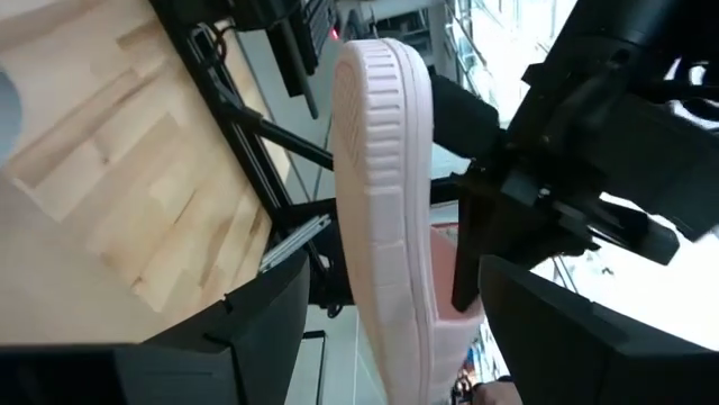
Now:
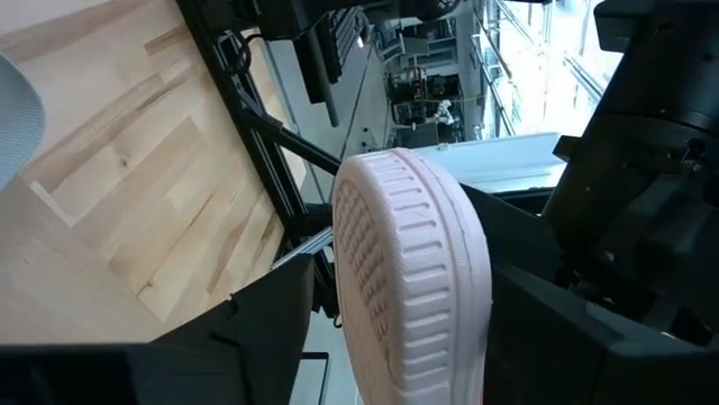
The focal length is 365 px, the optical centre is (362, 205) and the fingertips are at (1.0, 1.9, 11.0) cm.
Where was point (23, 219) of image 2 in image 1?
[8, 214]
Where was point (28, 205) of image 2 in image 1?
[13, 201]
